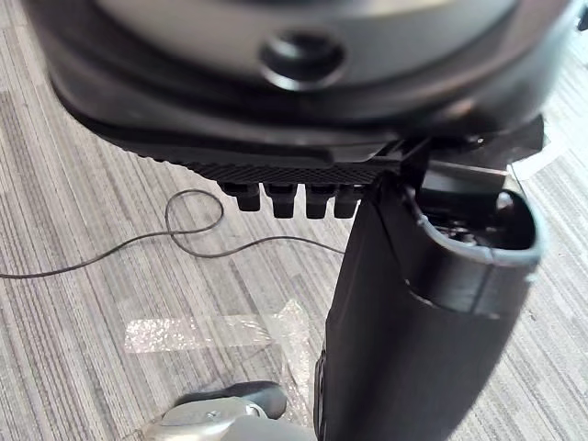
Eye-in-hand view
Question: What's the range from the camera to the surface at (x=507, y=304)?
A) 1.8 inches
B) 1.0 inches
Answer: A

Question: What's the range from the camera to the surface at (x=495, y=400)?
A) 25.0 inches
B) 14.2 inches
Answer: A

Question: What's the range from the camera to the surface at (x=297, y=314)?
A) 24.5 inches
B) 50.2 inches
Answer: A

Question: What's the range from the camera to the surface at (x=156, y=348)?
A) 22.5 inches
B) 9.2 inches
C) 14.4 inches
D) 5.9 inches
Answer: A

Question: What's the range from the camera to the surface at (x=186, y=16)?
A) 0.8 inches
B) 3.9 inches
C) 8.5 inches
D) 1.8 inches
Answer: D

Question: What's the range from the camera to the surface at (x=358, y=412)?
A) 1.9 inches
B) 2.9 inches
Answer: B

